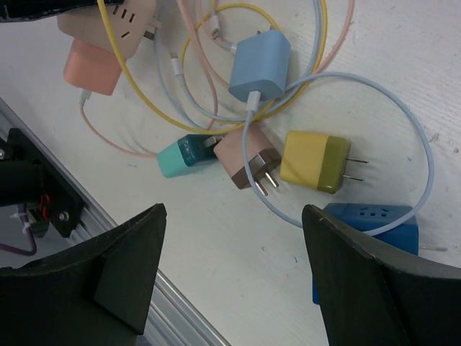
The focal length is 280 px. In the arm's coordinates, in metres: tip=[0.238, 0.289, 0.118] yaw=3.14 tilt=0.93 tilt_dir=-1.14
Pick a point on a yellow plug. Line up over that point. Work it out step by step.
Yellow plug: at (314, 158)
Going straight down, the gripper lands at: (296, 191)
Offset right in the picture ≈ 0.022 m
Offset up in the picture ≈ 0.027 m
Picture right, in the arm's axes = (cos(yaw), sin(yaw)) = (cos(3.14), sin(3.14)) = (-1.000, 0.002)
Picture up, in the arm's axes = (-sin(yaw), cos(yaw)) = (-0.002, -1.000)
Move = offset right × picture right + offset up × picture up = 0.022 × (-1.000, 0.002) + 0.027 × (-0.002, -1.000) = (-0.022, -0.027) m
Goal = tip + move = (0.238, 0.289) + (-0.022, -0.027) = (0.216, 0.262) m
Distance to move = √((-0.022)² + (-0.027)²) = 0.035 m
Lined up to begin with (within 0.02 m)? 0.035 ≥ 0.02, so no
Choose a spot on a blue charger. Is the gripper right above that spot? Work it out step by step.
Blue charger: at (362, 218)
Going straight down, the gripper lands at: (296, 191)
Offset right in the picture ≈ 0.056 m
Offset up in the picture ≈ -0.010 m
Picture right, in the arm's axes = (cos(yaw), sin(yaw)) = (cos(3.14), sin(3.14)) = (-1.000, 0.002)
Picture up, in the arm's axes = (-sin(yaw), cos(yaw)) = (-0.002, -1.000)
Move = offset right × picture right + offset up × picture up = 0.056 × (-1.000, 0.002) + (-0.010) × (-0.002, -1.000) = (-0.056, 0.010) m
Goal = tip + move = (0.238, 0.289) + (-0.056, 0.010) = (0.182, 0.299) m
Distance to move = √((-0.056)² + 0.010²) = 0.057 m
Lined up (within 0.02 m)? 0.057 ≥ 0.02, so no
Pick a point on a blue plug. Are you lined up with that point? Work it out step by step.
Blue plug: at (191, 153)
Going straight down, the gripper lands at: (296, 191)
Offset right in the picture ≈ -0.080 m
Offset up in the picture ≈ 0.033 m
Picture right, in the arm's axes = (cos(yaw), sin(yaw)) = (cos(3.14), sin(3.14)) = (-1.000, 0.002)
Picture up, in the arm's axes = (-sin(yaw), cos(yaw)) = (-0.002, -1.000)
Move = offset right × picture right + offset up × picture up = -0.080 × (-1.000, 0.002) + 0.033 × (-0.002, -1.000) = (0.080, -0.033) m
Goal = tip + move = (0.238, 0.289) + (0.080, -0.033) = (0.318, 0.256) m
Distance to move = √(0.080² + (-0.033)²) = 0.087 m
Lined up (within 0.02 m)? 0.087 ≥ 0.02, so no
